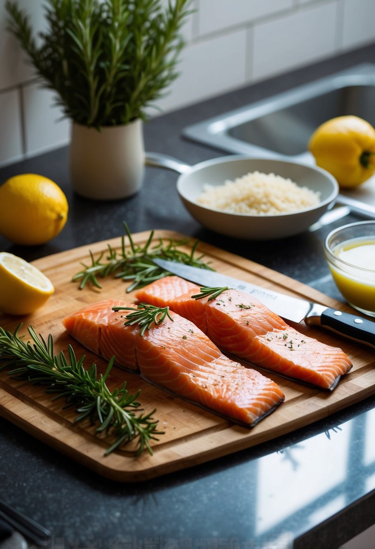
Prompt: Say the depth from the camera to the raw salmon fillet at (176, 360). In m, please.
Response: Somewhere near 0.903 metres.

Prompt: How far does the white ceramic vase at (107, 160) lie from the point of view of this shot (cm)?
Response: Depth: 117.8 centimetres.

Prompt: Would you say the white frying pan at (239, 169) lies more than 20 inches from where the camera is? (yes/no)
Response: yes

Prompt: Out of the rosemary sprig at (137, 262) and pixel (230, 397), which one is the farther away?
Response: Looks like the rosemary sprig at (137, 262).

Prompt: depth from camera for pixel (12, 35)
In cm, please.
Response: Estimated at 120.8 centimetres.

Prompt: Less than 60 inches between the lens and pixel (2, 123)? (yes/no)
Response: yes

